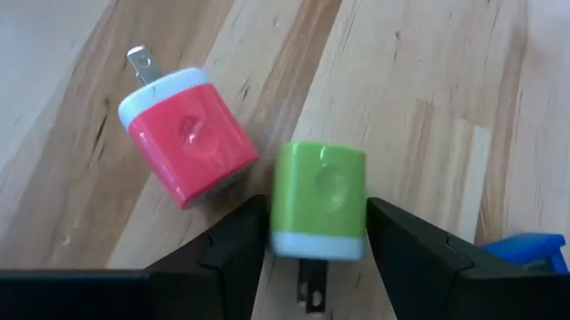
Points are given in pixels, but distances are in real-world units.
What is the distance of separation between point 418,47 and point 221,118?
10.2 cm

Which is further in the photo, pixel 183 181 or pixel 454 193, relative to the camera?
pixel 454 193

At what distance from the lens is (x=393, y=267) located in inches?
3.23

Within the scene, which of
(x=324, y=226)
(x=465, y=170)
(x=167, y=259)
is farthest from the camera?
(x=465, y=170)

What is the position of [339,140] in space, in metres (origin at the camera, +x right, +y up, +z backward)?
(0.022, 0.008, -0.118)

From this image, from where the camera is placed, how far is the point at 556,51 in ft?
0.489

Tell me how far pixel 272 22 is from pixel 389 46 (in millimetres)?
53

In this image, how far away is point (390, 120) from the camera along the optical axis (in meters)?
0.124

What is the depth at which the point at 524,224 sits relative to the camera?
0.127m

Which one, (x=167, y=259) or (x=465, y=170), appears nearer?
(x=167, y=259)

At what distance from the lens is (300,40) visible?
0.123 m

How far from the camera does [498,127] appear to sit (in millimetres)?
134

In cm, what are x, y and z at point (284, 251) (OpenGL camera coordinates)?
(0.0, -2.6, -8.3)

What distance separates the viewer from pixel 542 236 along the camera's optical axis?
11.3 cm

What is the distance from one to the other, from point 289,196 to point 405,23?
4.13 inches

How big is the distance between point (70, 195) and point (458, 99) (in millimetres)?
160

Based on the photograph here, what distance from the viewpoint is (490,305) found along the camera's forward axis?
48mm

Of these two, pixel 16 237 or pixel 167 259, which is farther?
pixel 16 237

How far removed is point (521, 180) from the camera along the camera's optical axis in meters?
0.131

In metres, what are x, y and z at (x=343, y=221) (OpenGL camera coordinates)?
(0.017, -0.018, -0.085)

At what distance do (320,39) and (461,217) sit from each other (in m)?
0.097

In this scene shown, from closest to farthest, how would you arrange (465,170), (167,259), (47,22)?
1. (167,259)
2. (47,22)
3. (465,170)

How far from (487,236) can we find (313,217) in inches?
3.48
